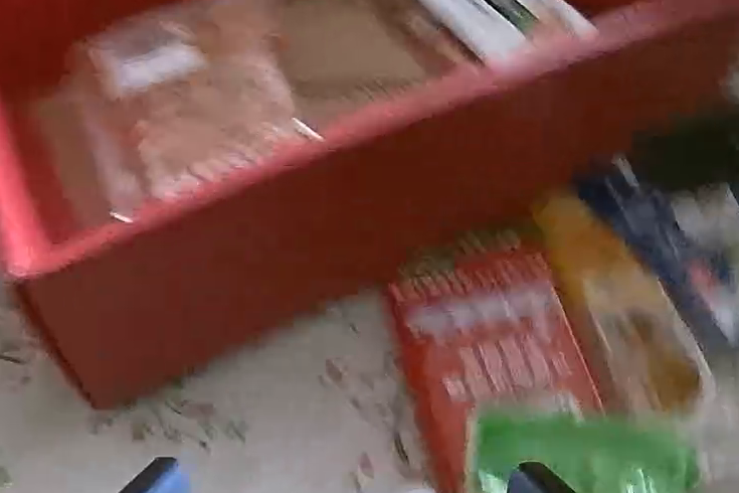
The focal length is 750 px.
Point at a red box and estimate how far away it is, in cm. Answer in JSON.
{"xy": [149, 299], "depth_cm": 19.9}
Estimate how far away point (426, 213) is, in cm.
23.8
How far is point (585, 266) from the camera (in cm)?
25.3
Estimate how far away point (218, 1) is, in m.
0.290
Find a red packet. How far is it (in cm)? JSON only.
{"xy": [484, 331], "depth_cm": 23.7}
